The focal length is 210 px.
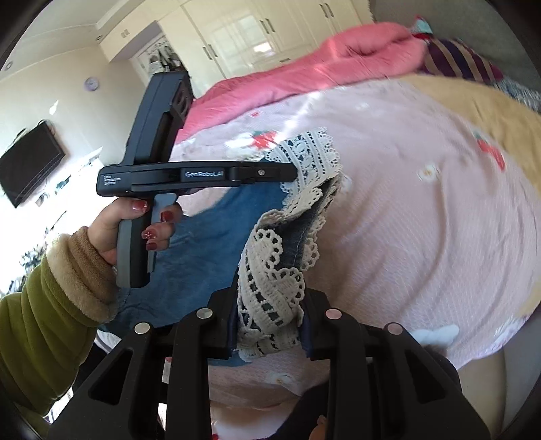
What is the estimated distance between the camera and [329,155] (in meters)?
0.166

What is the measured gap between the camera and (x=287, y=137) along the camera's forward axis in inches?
16.68

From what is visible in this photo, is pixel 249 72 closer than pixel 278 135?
No

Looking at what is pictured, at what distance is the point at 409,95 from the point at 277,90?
46.6cm

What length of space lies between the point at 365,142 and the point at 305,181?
0.195 m

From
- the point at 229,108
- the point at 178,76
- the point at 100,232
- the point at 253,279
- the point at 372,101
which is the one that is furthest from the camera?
the point at 229,108

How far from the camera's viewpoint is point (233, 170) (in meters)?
0.139

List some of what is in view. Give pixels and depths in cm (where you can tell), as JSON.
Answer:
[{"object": "TV", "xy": [30, 166]}, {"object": "denim", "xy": [202, 244], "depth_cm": 26.1}, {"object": "lace hem", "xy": [266, 288]}]

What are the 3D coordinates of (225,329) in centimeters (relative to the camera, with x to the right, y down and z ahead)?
(-1.6, 4.1, 7.0)

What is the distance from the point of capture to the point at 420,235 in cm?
15.5

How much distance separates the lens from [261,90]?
2.165 feet

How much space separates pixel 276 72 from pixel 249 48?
1541 mm

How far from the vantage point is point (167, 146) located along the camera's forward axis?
0.508 ft

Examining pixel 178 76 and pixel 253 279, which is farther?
pixel 178 76

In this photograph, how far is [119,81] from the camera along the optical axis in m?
1.944

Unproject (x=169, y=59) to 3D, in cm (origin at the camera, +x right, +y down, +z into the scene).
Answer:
(-157.6, -261.4, 224.5)

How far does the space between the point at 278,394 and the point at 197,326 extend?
0.180 metres

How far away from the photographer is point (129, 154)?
0.419 feet
